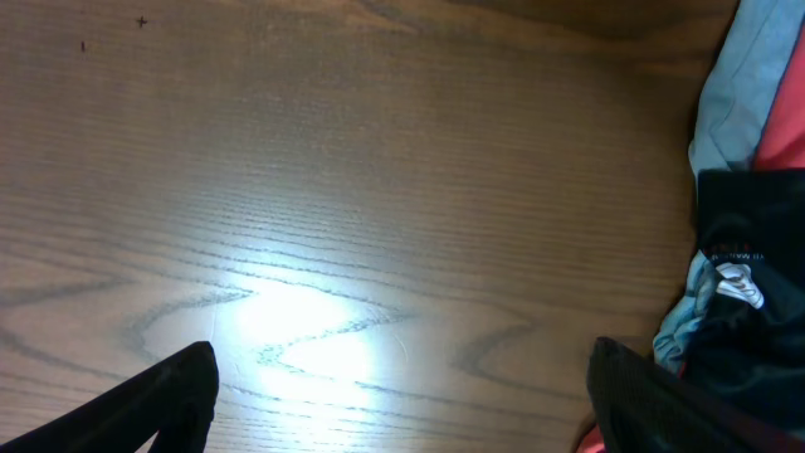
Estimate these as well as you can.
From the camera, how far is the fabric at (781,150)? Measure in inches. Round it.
10 in

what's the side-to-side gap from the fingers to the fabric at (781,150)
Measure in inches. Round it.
Right 9 in

